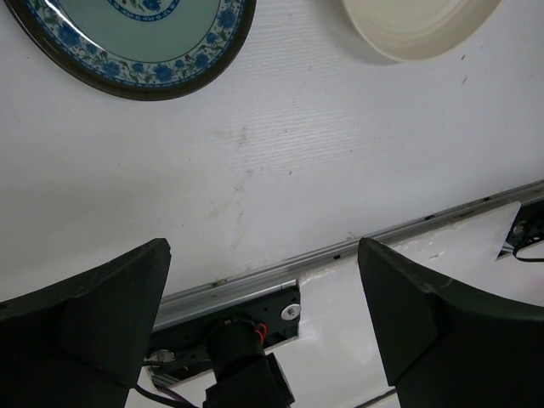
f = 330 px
the small blue patterned round plate seen at 144,50 left or right of hand	left
forward reach from the gripper tips to the small blue patterned round plate seen at 144,50	5.8 in
